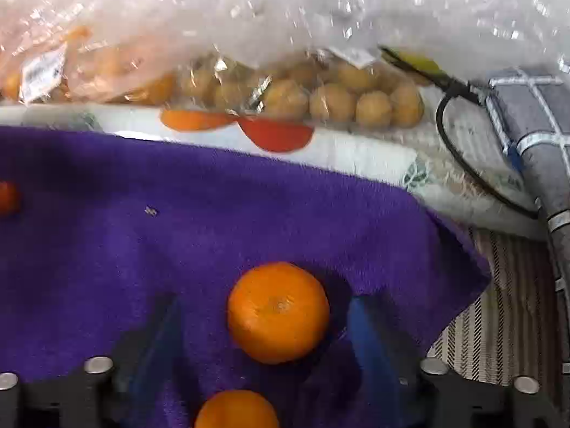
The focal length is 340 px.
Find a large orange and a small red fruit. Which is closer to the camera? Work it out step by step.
Large orange: pixel (279, 311), depth ≈ 11.7 cm
Small red fruit: pixel (4, 197), depth ≈ 15.9 cm
Comparison: 11.7 < 15.9
Answer: large orange
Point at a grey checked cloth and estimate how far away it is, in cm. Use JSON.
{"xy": [548, 126], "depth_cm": 12.6}
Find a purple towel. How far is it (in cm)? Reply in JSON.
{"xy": [151, 257], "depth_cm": 15.3}
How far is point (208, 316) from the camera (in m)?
0.138
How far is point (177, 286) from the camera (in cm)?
14.5
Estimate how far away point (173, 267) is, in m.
0.150
